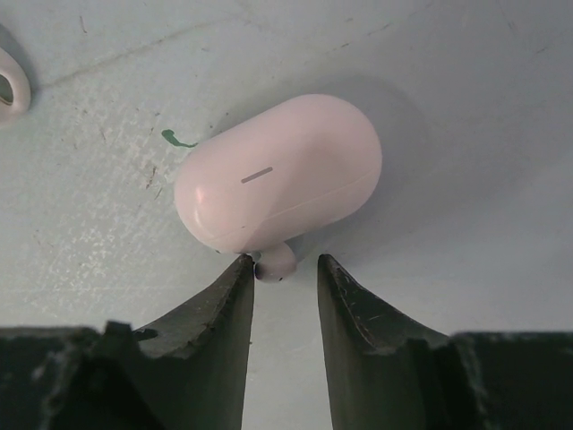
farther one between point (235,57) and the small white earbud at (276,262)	small white earbud at (276,262)
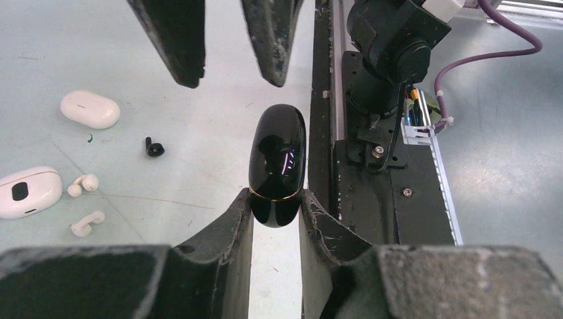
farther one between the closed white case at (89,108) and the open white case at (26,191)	closed white case
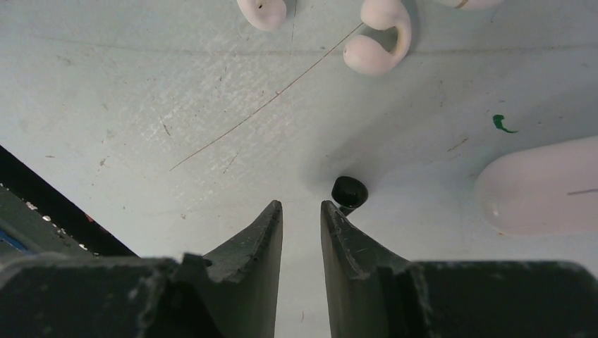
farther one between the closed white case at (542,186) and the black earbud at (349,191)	black earbud
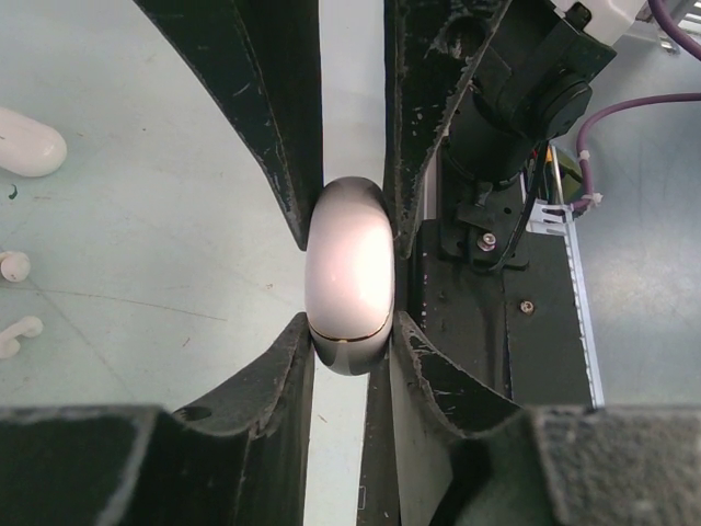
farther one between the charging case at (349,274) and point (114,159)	point (114,159)
